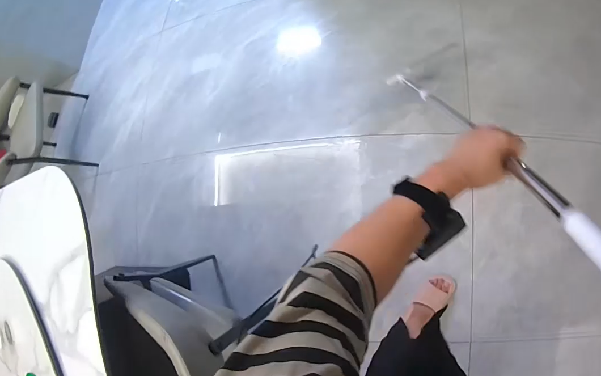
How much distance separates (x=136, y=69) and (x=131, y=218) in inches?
30.36

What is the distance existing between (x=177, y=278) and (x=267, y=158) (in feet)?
2.062

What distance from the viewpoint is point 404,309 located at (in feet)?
3.590

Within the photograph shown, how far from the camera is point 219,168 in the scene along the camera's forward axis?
142.3 centimetres

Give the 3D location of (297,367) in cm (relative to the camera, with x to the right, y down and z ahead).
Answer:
(-0.6, 11.3, 20.2)

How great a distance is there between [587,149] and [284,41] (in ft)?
4.198

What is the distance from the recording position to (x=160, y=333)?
0.601 meters

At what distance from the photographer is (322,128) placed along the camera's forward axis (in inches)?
50.27

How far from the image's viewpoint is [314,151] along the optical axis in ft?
4.196

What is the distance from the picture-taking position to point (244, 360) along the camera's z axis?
21.9 centimetres

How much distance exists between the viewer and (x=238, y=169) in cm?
139.3

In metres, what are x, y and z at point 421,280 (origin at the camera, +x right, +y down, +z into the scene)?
(0.405, 0.310, 1.098)

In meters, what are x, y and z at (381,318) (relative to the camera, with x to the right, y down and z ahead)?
(0.281, 0.462, 1.150)

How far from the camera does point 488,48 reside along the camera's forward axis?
1103 mm

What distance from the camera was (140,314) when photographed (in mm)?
636
